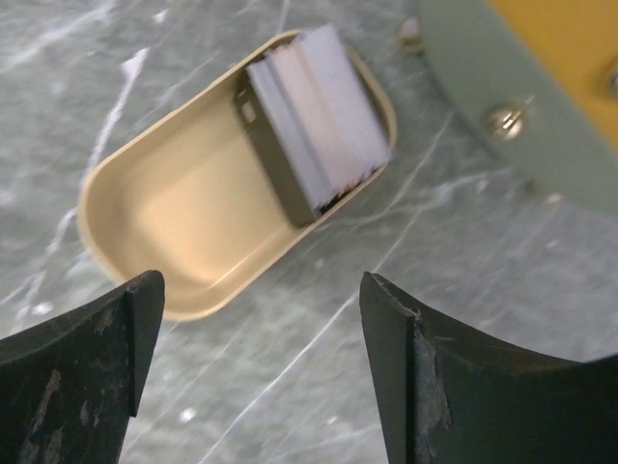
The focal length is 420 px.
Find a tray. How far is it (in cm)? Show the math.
Position in the image: (182, 217)
Edge pixels: (173, 112), (278, 258)
Apparent size = √((278 − 173)² + (258 − 112)²) = 180 px
Physical size ≈ 10.7 cm
Depth = focal length × physical size / apparent size = 420 × 10.7 / 180 = 25.0 cm
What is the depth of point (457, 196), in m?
0.315
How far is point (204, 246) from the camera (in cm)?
27.4
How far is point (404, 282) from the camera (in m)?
0.304
